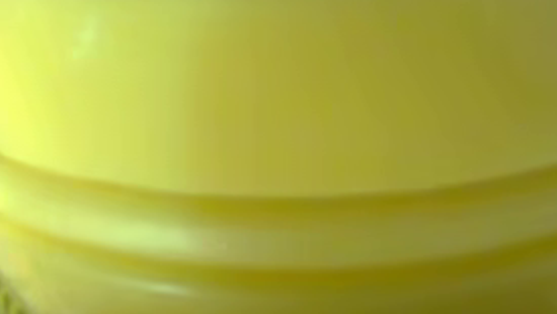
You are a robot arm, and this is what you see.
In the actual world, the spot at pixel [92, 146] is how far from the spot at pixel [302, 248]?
Approximately 2.3 cm.
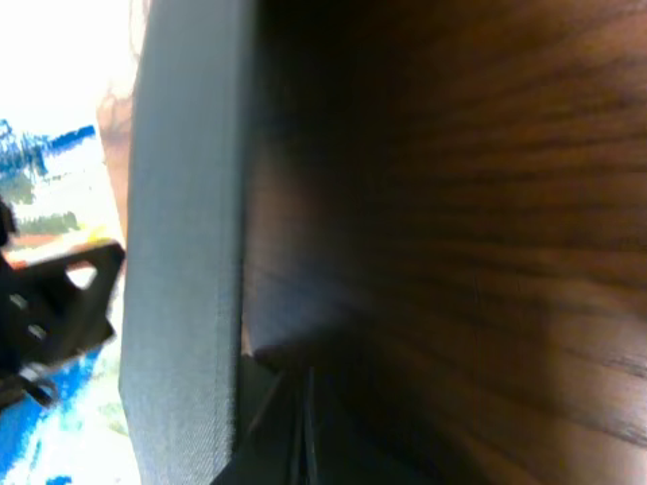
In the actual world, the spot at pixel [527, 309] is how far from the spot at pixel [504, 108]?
Approximately 4.3 cm.
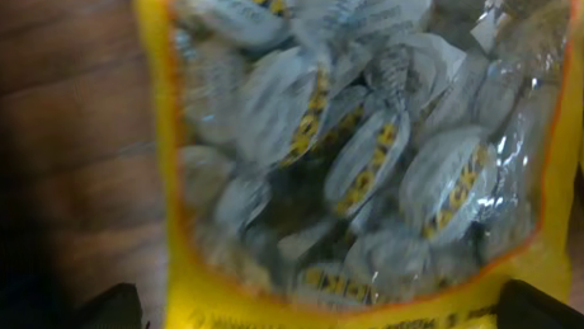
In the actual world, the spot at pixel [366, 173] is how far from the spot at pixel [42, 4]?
Approximately 10.0 cm.
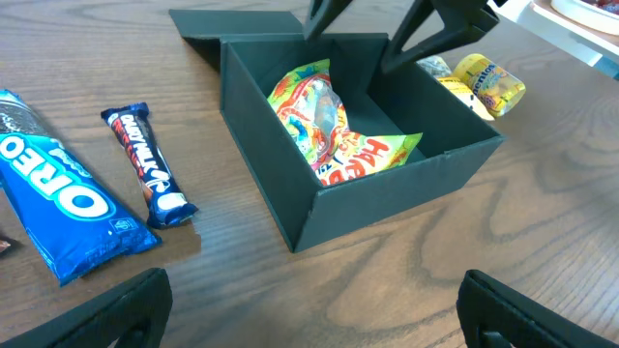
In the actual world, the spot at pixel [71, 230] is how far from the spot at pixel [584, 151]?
Approximately 61.7 cm.
